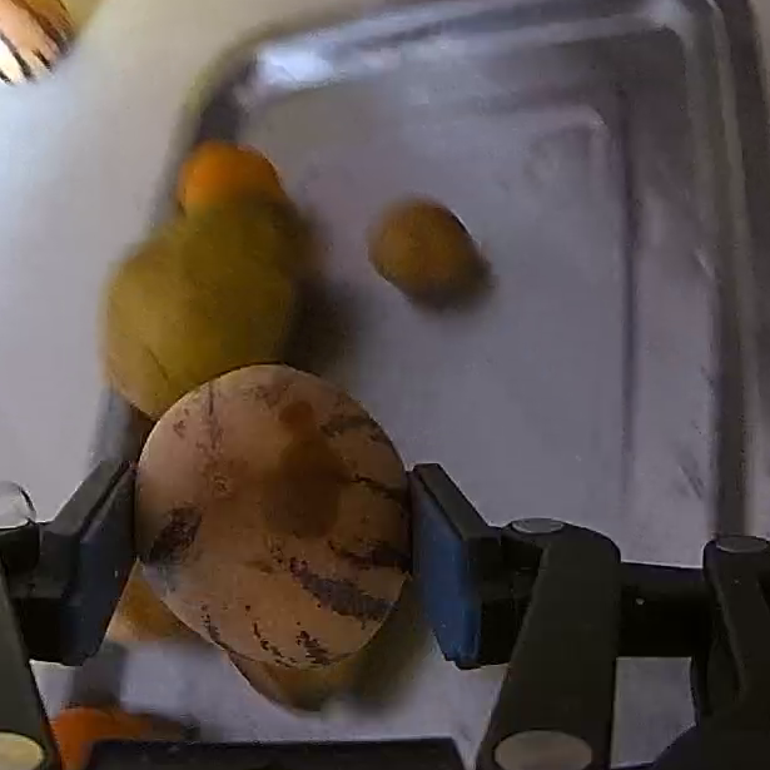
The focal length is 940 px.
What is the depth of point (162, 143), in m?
0.359
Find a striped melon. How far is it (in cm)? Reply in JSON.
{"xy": [274, 533], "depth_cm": 12.3}
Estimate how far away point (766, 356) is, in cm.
20.2
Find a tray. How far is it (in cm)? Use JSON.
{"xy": [675, 202], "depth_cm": 24.7}
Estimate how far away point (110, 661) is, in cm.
26.5
